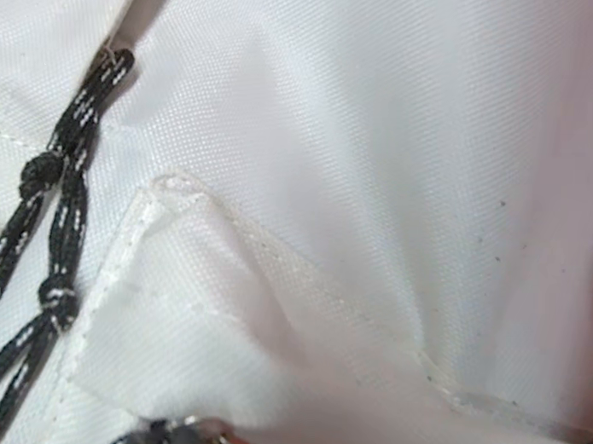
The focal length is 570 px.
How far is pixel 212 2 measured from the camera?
14.2cm

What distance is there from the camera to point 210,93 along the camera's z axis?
0.140 metres

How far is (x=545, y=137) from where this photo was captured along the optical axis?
0.164 metres

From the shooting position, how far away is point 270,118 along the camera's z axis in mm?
143

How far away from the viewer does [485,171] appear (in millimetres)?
154

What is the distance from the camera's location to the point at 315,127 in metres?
0.145

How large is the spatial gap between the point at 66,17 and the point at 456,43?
98 millimetres

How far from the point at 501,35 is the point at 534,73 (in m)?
0.014

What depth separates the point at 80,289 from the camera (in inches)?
5.06

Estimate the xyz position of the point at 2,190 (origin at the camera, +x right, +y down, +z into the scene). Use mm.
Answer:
(-75, -7, 135)

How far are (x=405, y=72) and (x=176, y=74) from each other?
0.056 m

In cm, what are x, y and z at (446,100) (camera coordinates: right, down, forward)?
(3.5, -2.9, 14.9)

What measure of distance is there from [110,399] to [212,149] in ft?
0.189

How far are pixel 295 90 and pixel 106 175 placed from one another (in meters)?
0.051

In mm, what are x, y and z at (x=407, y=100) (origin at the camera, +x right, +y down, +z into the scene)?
(25, -29, 148)

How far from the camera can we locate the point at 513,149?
157mm

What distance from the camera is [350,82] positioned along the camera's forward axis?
0.476ft
